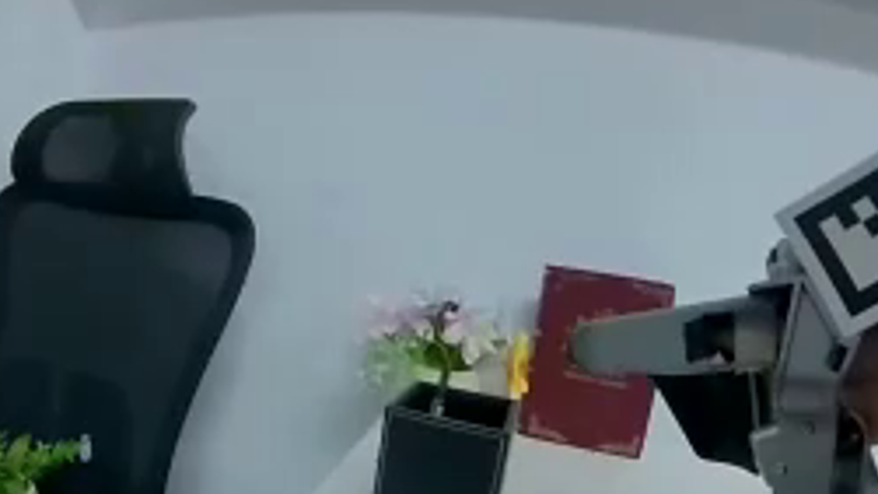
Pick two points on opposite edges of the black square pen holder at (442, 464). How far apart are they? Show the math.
True span ≈ 8.2 cm
Edge pixels: (380, 459), (501, 479)
Span in pixels = √((501 − 380)² + (479 − 459)²) = 123 px
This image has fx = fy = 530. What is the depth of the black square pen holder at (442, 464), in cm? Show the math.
Distance = focal length × true span ÷ span in pixels = 530 × 8.2 ÷ 123 = 35.3 cm
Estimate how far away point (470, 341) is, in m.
0.597
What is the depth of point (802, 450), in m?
0.191
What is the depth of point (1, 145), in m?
0.812
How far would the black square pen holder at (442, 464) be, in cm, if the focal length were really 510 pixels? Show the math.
Distance = focal length × true span ÷ span in pixels = 510 × 8.2 ÷ 123 = 34.0 cm
